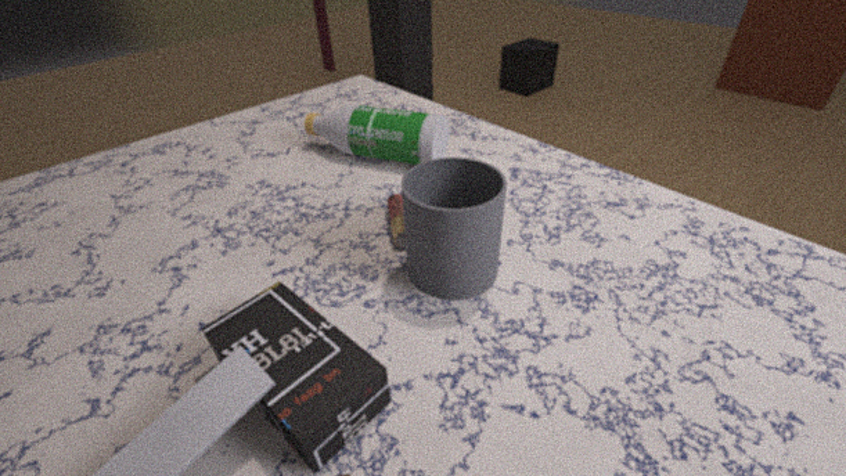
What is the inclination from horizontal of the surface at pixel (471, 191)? About 90°.
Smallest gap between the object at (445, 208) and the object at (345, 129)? About 0.09 metres.
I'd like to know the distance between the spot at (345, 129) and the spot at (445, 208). About 0.21 metres.
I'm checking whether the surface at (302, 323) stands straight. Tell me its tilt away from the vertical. About 90°.
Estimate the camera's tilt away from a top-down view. About 52°.
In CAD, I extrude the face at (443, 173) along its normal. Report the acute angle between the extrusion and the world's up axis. About 90°.
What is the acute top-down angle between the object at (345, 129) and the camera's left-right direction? About 22°.
